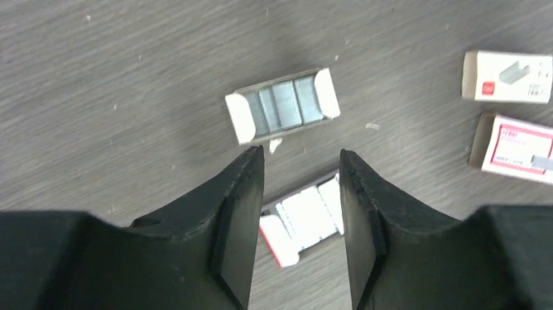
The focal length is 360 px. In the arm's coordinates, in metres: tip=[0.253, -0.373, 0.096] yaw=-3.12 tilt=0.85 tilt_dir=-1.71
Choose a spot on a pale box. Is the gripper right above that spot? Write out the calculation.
Pale box: at (524, 150)
Spot straight below the gripper: (280, 138)
Gap right in the image: about 0.161 m
Gap up in the image: about -0.010 m
Image right, in the arm's axes = (cos(yaw), sin(yaw)) = (cos(-3.12), sin(-3.12)) = (-1.000, -0.022)
Image up, in the arm's axes = (-sin(yaw), cos(yaw)) = (0.022, -1.000)
Move = gap right * image right + gap up * image up = 0.161 * (-1.000, -0.022) + (-0.010) * (0.022, -1.000) = (-0.161, 0.006) m
Goal = tip + move = (0.253, -0.373) + (-0.161, 0.006) = (0.092, -0.367) m
Length of the move = sqrt((-0.161)^2 + 0.006^2) = 0.161 m
Lined up (within 0.02 m)? 0.161 >= 0.02, so no
